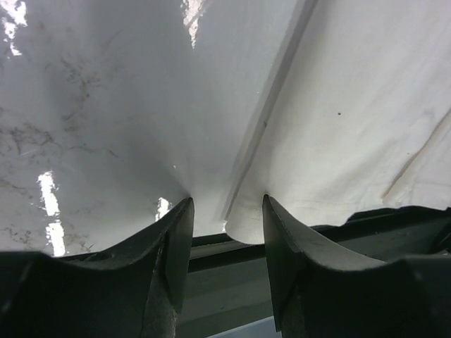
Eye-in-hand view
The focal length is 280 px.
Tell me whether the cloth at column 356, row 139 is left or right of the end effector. Right
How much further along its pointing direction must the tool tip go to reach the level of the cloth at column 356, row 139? 3.7 centimeters
